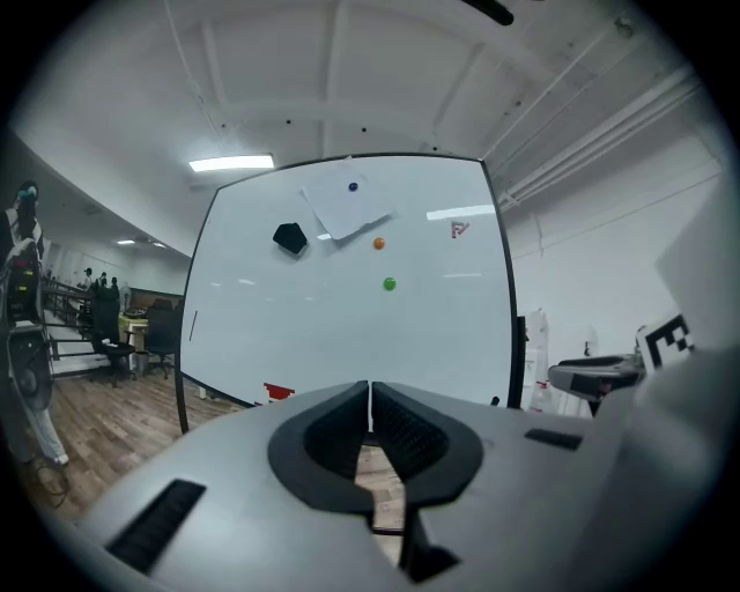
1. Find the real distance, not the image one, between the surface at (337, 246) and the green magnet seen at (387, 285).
It's about 7.6 inches.
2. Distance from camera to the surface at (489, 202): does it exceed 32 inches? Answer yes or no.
No.
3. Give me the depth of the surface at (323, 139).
I'd say 88.2 inches.
